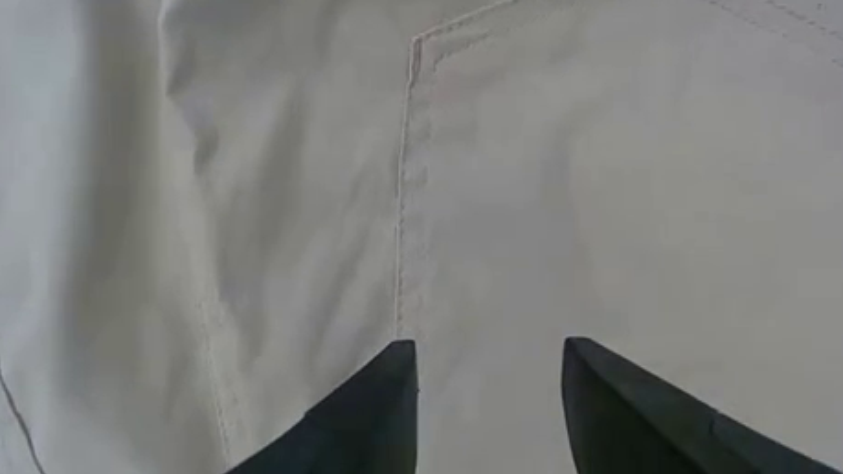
Along the tool axis, the pocket seen at (640, 164) sits beyond the tool tip by 8.2 centimeters.
Measured left/right from the fingertips, the pocket seen at (640, 164) sits 5.2 centimeters right.
For the fingers to point right at the pocket seen at (640, 164), the wrist-cam view says move up.
